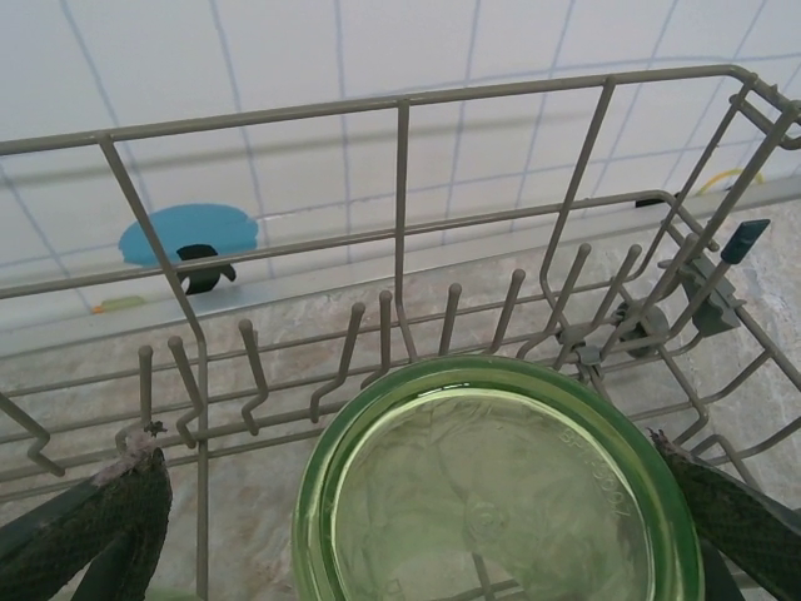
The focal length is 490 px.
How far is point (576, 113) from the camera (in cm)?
34.7
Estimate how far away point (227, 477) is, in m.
0.259
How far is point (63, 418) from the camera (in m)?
0.278
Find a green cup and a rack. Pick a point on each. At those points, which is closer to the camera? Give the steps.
Green cup: pixel (473, 476), depth ≈ 8.6 cm
Rack: pixel (641, 331), depth ≈ 28.1 cm
Depths: 8.6 < 28.1
Closer to the camera: green cup
